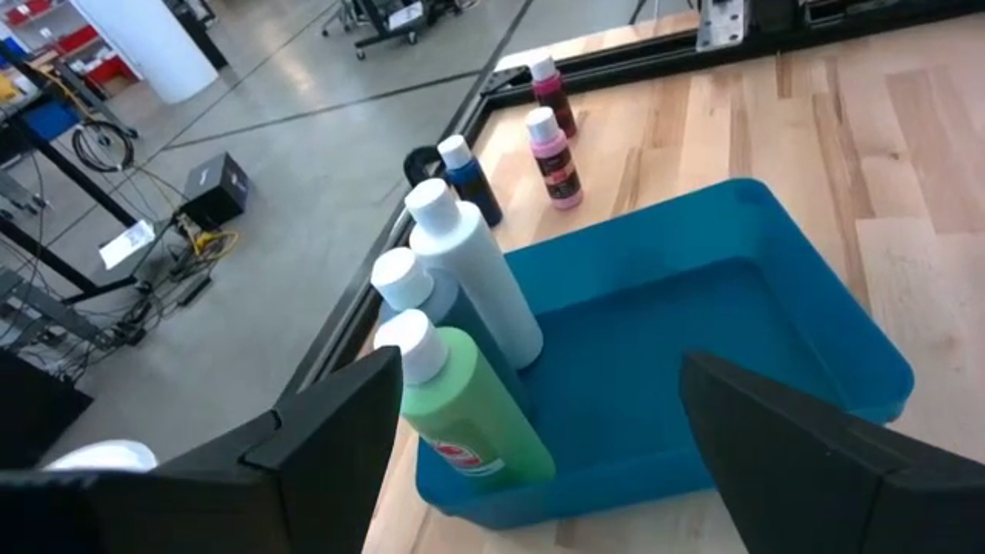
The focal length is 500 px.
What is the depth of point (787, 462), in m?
0.074
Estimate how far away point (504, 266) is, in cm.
33.3
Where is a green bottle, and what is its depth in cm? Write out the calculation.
Pixel: (459, 408)
Opposite edges: (419, 433), (498, 380)
Apparent size = √((498 − 419)² + (433 − 380)²) = 95 px
True size ≈ 4.5 cm
Distance = focal length × true size / apparent size = 500 × 4.5 / 95 = 23.7 cm
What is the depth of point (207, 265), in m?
2.785
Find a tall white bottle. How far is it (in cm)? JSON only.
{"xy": [453, 243], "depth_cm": 29.9}
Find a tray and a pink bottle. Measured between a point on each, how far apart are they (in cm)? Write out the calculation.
Tray: pixel (699, 274), depth ≈ 38.7 cm
Pink bottle: pixel (548, 140), depth ≈ 45.6 cm
Gap across the image ≈ 16.6 cm
Depth gap = 45.6 − 38.7 = 6.9 cm
Total distance = √(gap across the image² + depth gap²) = √(16.6² + 6.9²) = 18.0 cm
